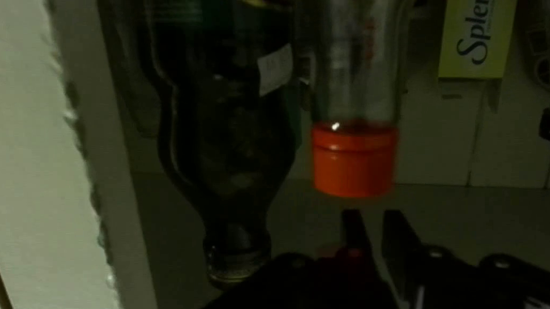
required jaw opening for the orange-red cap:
1 inch
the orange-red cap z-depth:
5 inches
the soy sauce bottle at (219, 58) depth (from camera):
6 inches
